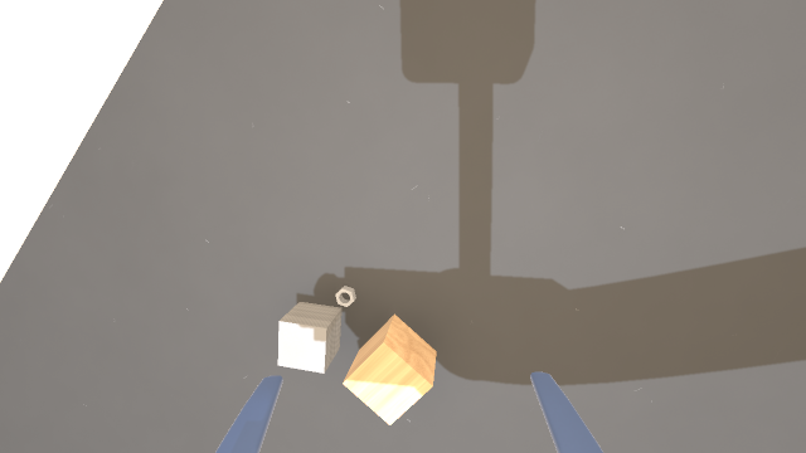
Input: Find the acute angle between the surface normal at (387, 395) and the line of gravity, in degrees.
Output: 0
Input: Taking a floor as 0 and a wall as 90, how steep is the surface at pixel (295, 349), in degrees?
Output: 0
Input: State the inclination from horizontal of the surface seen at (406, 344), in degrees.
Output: 90
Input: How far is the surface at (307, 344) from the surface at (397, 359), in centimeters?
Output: 4.8
